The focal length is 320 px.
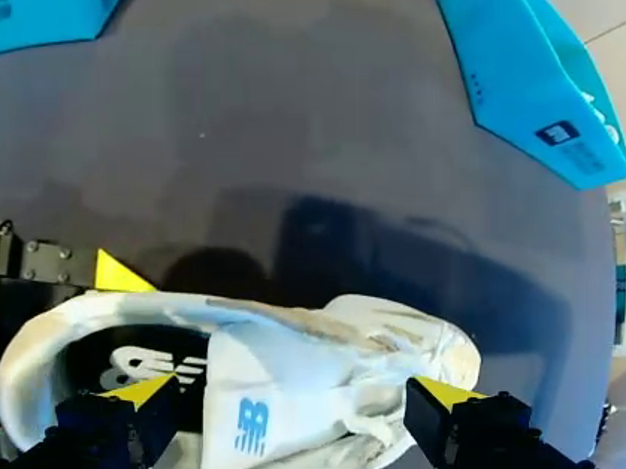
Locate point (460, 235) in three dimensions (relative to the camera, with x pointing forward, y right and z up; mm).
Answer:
(286, 145, 2)

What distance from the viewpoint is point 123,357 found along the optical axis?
13.2 centimetres

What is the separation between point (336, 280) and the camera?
0.229m

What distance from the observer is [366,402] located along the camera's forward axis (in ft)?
0.432

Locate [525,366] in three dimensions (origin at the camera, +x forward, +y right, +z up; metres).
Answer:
(0.309, 0.275, -0.159)

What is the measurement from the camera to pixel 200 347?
15.1 centimetres

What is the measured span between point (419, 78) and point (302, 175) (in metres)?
0.198

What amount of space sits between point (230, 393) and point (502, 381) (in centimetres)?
33.4

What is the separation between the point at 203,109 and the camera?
0.214m

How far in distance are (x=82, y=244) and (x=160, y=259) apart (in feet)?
0.186

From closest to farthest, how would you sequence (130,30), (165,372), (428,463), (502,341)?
(165,372), (130,30), (428,463), (502,341)

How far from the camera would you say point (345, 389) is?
4.93 inches

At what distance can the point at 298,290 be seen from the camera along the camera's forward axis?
216 millimetres

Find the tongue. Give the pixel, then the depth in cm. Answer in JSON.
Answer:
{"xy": [257, 398], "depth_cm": 10.0}

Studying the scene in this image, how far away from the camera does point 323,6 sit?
0.921 ft

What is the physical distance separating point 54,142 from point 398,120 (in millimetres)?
294

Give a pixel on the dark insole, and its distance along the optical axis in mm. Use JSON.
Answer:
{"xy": [94, 347], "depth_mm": 126}

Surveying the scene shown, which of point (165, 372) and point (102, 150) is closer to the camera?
point (165, 372)

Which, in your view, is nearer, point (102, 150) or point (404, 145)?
point (102, 150)
